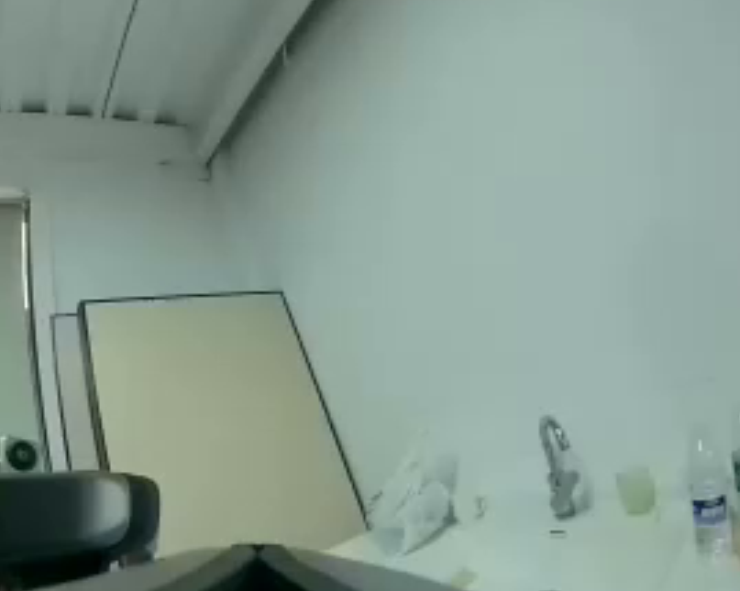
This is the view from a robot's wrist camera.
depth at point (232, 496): 1238 mm.
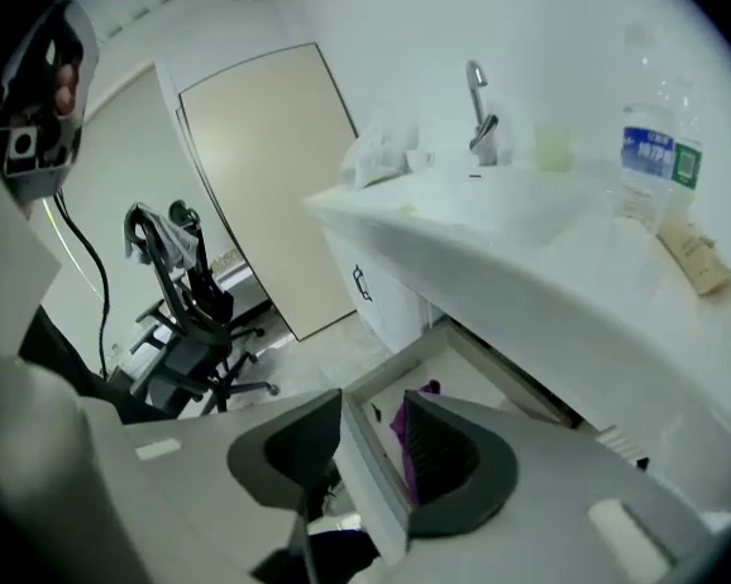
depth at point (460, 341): 297 mm.
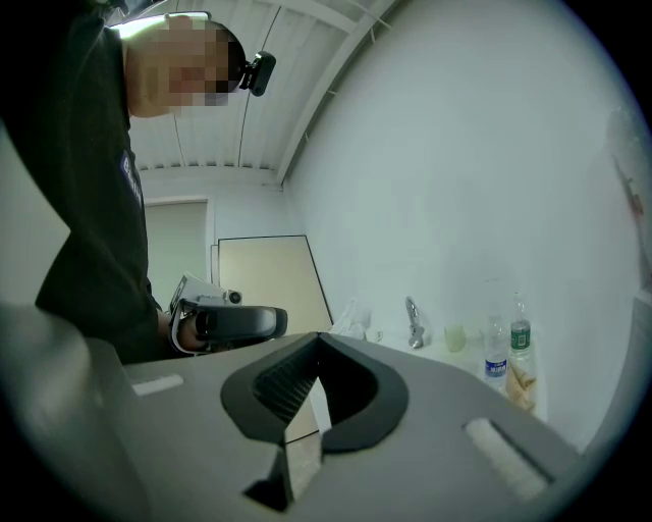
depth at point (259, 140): 1435 mm.
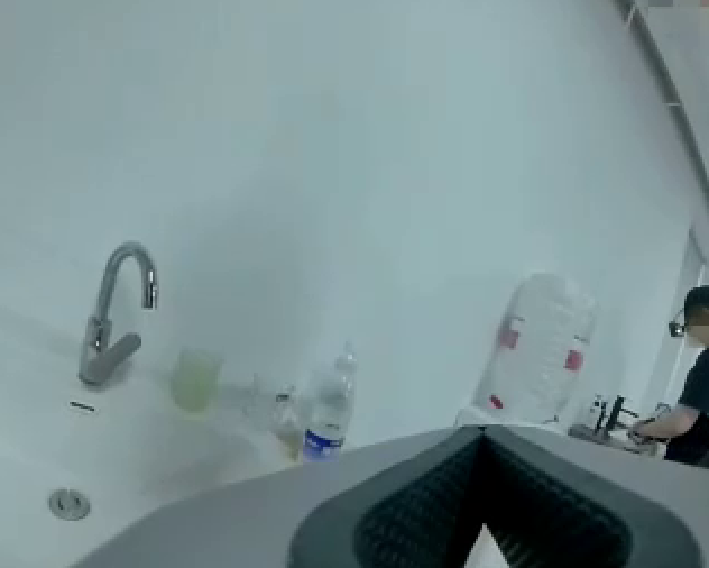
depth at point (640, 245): 1334 mm.
